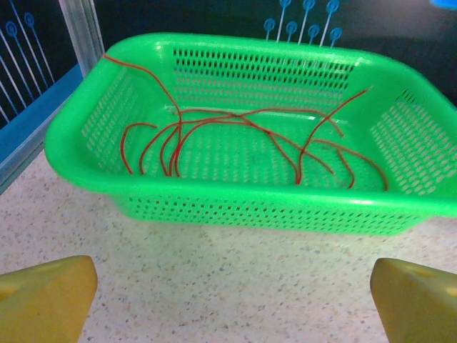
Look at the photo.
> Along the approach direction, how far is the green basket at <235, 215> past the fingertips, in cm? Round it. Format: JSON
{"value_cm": 13}
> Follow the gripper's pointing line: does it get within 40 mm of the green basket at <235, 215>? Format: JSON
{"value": false}
